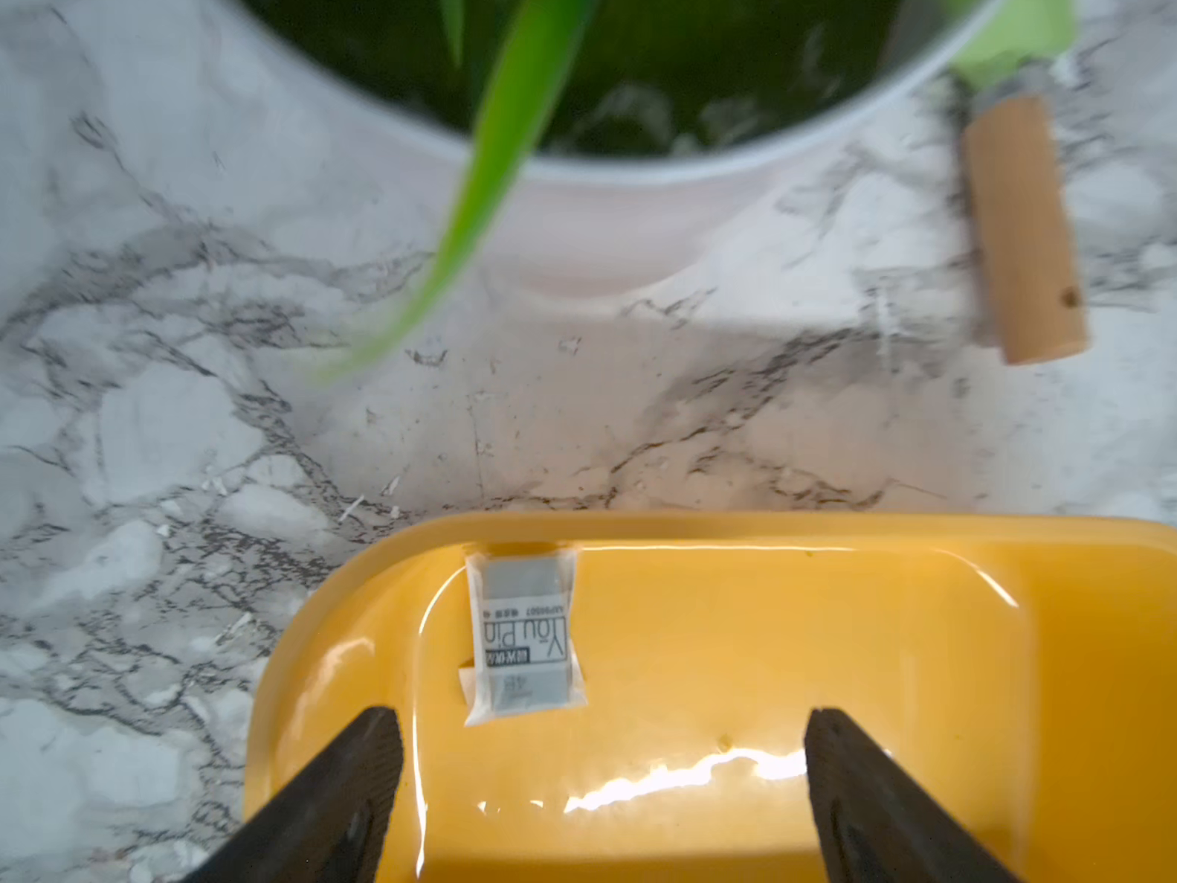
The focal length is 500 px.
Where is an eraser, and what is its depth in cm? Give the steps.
Pixel: (525, 636)
Opposite edges: (473, 637), (569, 632)
Apparent size = √((569 - 473)² + (637 - 632)²) = 96 px
Real size ≈ 3.1 cm
Depth = focal length · real size / apparent size = 500 · 3.1 / 96 = 16.1 cm
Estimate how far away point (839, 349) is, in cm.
17.6
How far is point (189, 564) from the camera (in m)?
0.165
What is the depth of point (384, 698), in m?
0.154
